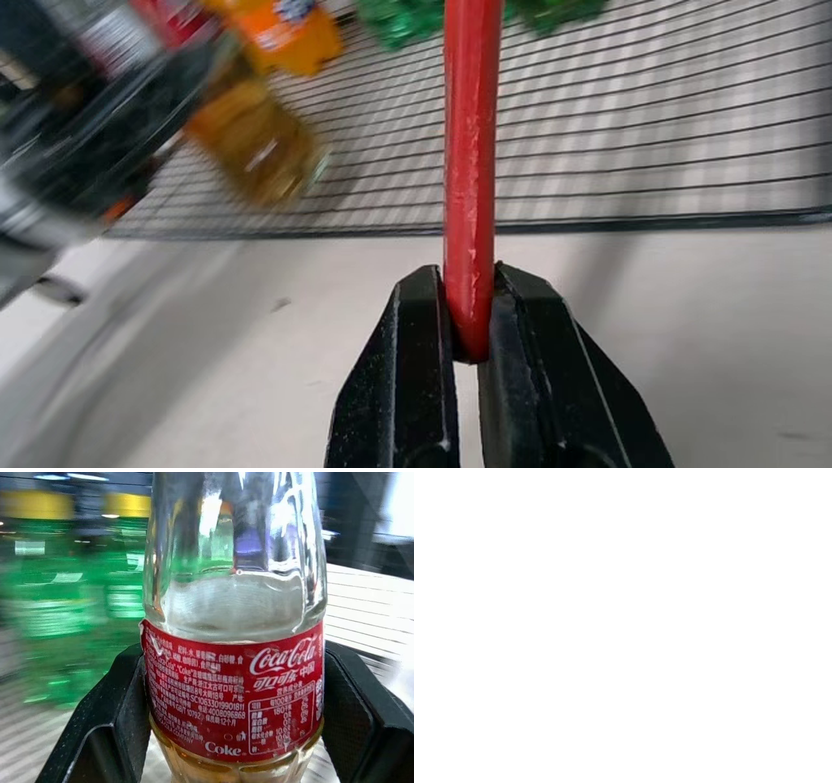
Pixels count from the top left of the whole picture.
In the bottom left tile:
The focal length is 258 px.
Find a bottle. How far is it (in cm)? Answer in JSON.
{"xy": [233, 667], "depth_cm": 5.7}
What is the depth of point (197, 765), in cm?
6.7
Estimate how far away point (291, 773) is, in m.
0.068
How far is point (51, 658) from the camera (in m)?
0.189
